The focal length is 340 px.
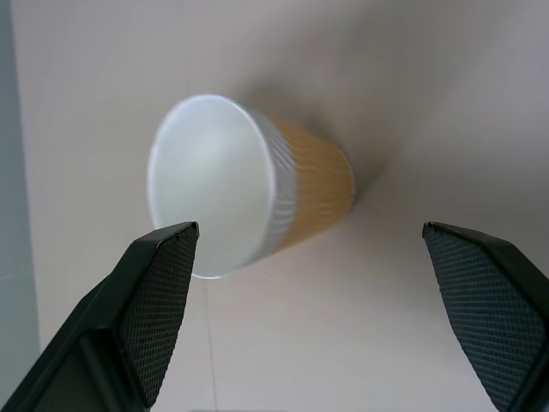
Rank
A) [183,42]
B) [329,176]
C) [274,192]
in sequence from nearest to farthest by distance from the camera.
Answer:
[274,192] < [329,176] < [183,42]

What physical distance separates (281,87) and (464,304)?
0.170 meters

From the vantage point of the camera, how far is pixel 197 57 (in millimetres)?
262

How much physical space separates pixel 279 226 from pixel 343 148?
0.271ft

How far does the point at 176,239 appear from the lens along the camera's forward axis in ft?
0.280

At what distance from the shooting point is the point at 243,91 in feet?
0.769

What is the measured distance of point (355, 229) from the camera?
186 millimetres

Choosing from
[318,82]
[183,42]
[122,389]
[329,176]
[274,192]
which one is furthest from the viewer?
[183,42]

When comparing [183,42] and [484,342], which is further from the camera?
[183,42]

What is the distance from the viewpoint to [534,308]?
0.062m

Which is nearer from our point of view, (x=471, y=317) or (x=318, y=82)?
(x=471, y=317)

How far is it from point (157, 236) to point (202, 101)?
77 mm

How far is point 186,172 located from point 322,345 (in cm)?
13.3

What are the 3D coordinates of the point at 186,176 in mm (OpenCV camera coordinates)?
(-42, -15, 163)

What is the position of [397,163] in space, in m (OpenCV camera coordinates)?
(0.063, -0.022, 0.173)

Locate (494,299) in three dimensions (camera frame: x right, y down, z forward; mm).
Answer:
(47, 20, 72)

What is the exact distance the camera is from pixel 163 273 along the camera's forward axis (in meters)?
0.076

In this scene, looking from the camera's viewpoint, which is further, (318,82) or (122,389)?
(318,82)

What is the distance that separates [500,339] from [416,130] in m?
0.119

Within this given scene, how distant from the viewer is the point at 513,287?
67 millimetres

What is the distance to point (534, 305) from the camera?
6.2 centimetres

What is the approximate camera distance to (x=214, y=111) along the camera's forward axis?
14.2cm
